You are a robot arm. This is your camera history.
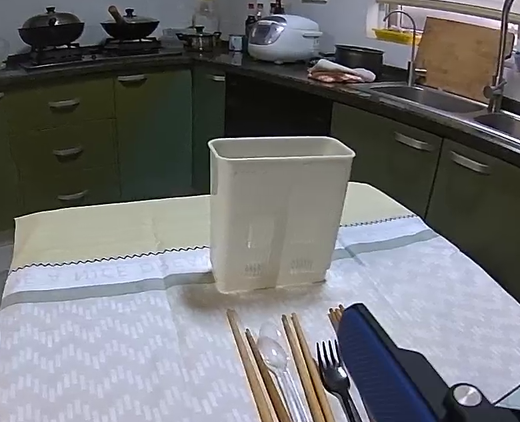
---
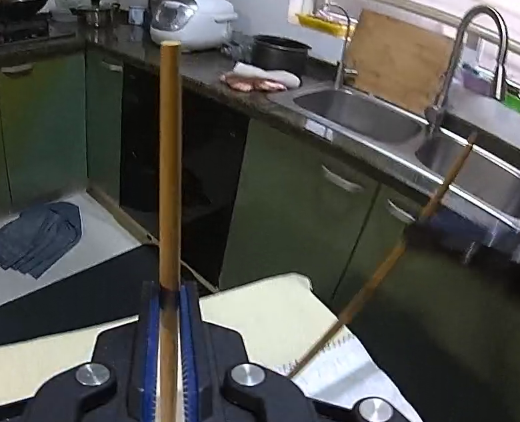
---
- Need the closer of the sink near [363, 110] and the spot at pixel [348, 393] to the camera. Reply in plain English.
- Measured from the camera, the closer of the sink near [363, 110] and the spot at pixel [348, 393] is the spot at pixel [348, 393].
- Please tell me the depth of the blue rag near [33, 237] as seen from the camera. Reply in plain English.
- From where the picture was taken, the blue rag near [33, 237] is about 157.4 centimeters away.
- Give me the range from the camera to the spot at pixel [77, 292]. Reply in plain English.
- The spot at pixel [77, 292] has a depth from the camera of 140.8 centimeters.
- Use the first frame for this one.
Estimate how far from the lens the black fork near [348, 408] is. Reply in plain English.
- The black fork near [348, 408] sits 32.2 centimeters from the camera.
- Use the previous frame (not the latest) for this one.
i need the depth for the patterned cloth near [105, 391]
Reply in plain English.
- The patterned cloth near [105, 391] is at a depth of 30.9 centimeters.
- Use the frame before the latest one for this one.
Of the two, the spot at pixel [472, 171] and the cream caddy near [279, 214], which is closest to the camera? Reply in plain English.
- For the spot at pixel [472, 171] versus the cream caddy near [279, 214], closer to the camera is the cream caddy near [279, 214].
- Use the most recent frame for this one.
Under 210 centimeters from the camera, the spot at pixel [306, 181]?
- Yes.
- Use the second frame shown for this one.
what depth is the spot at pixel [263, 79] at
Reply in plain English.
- The spot at pixel [263, 79] has a depth from the camera of 115.3 centimeters.
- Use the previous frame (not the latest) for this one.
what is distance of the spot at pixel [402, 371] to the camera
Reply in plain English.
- The spot at pixel [402, 371] appears at a camera distance of 8.7 centimeters.
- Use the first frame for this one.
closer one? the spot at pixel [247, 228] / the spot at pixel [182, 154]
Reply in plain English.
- Looking at the spot at pixel [247, 228] and the spot at pixel [182, 154], what sits nearer the lens is the spot at pixel [247, 228].
